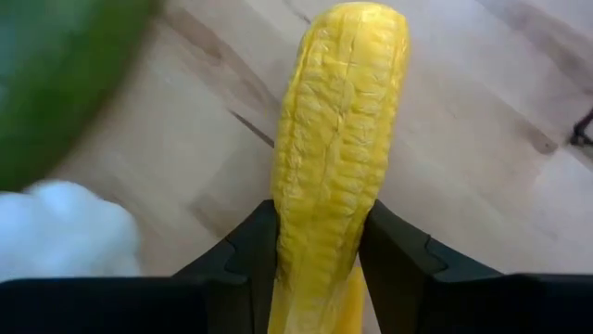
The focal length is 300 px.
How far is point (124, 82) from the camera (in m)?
0.13
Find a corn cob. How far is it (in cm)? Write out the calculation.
Position in the image: (335, 147)
Edge pixels: (274, 160), (384, 179)
Size in pixels = √((384 - 274)² + (179 - 160)²) = 112 px
Actual size ≈ 3.5 cm
Distance = focal length × actual size / size in pixels = 300 × 3.5 / 112 = 9.4 cm
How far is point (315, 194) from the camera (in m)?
0.09
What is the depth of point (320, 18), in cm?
9.6
